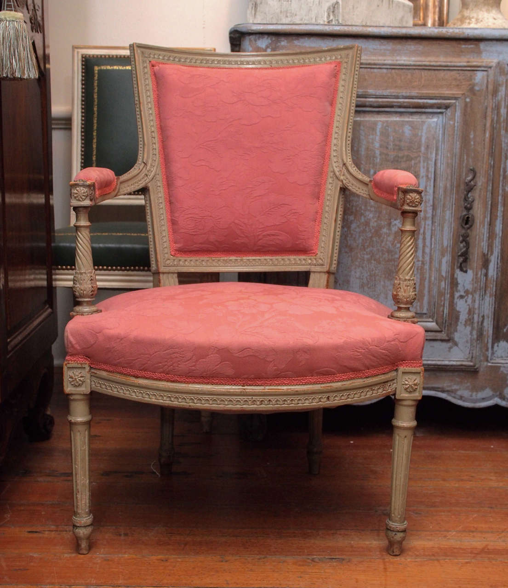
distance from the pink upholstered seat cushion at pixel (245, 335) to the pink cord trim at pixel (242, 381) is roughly 7 cm
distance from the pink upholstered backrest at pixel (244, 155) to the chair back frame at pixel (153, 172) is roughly 17 cm
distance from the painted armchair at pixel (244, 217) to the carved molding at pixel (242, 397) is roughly 46 cm
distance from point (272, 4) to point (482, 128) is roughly 50 cm
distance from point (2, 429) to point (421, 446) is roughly 88 cm
